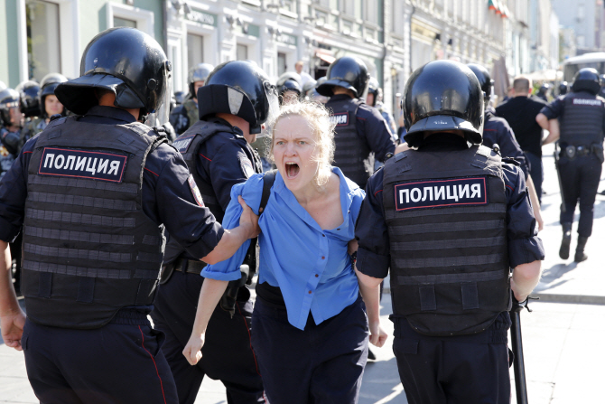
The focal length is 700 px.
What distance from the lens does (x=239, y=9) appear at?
17.6m

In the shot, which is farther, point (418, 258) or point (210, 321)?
point (210, 321)

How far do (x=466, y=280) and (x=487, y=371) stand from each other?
327 mm

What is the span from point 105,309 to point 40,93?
563 centimetres

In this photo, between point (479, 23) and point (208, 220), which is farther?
point (479, 23)

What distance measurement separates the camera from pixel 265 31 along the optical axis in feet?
61.3

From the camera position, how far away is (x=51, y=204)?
2.40 m

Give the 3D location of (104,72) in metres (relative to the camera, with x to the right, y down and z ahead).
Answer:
(-0.73, -0.47, 2.57)

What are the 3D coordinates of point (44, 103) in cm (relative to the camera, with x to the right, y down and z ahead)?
(-267, -102, 727)

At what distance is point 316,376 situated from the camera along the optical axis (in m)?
2.73

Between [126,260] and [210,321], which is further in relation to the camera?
[210,321]

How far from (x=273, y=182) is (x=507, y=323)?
106 centimetres

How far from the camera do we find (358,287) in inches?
115

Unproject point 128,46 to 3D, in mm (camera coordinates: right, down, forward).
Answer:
(-649, -579, 2613)

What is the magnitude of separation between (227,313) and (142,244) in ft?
3.06

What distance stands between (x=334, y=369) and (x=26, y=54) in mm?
10066

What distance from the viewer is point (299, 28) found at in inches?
820

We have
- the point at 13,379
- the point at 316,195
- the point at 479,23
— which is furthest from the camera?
the point at 479,23

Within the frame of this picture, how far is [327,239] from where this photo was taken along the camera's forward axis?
277cm

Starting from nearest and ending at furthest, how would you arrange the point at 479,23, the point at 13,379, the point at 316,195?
the point at 316,195 → the point at 13,379 → the point at 479,23

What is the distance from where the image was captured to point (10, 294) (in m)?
2.59

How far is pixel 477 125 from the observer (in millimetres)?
2678

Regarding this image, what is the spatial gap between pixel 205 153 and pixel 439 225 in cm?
128
